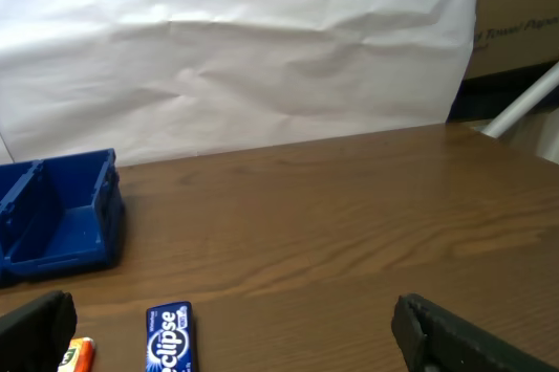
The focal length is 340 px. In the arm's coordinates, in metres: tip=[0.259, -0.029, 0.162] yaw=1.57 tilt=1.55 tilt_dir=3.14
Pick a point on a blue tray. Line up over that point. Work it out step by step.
Blue tray: at (19, 218)
Spot straight below the gripper: below the picture
Error right in the picture ≈ -0.250 m
Error up in the picture ≈ 0.228 m
Picture right, in the arm's axes = (cos(yaw), sin(yaw)) = (cos(1.57), sin(1.57)) = (0.001, 1.000)
Picture up, in the arm's axes = (-sin(yaw), cos(yaw)) = (-1.000, 0.001)
Move = error right × picture right + error up × picture up = -0.250 × (0.001, 1.000) + 0.228 × (-1.000, 0.001) = (-0.228, -0.250) m
Target = tip + move = (0.259, -0.029) + (-0.228, -0.250) = (0.031, -0.279) m
Distance to move = √((-0.228)² + (-0.250)²) = 0.338 m
Lined up to begin with (within 0.02 m)? 0.338 ≥ 0.02, so no
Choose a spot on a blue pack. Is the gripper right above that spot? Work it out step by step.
Blue pack: at (170, 333)
Spot straight below the gripper: below the picture
Error right in the picture ≈ -0.069 m
Error up in the picture ≈ 0.106 m
Picture right, in the arm's axes = (cos(yaw), sin(yaw)) = (cos(1.57), sin(1.57)) = (0.001, 1.000)
Picture up, in the arm's axes = (-sin(yaw), cos(yaw)) = (-1.000, 0.001)
Move = error right × picture right + error up × picture up = -0.069 × (0.001, 1.000) + 0.106 × (-1.000, 0.001) = (-0.106, -0.069) m
Target = tip + move = (0.259, -0.029) + (-0.106, -0.069) = (0.153, -0.098) m
Distance to move = √((-0.106)² + (-0.069)²) = 0.126 m
Lined up (within 0.02 m)? 0.126 ≥ 0.02, so no
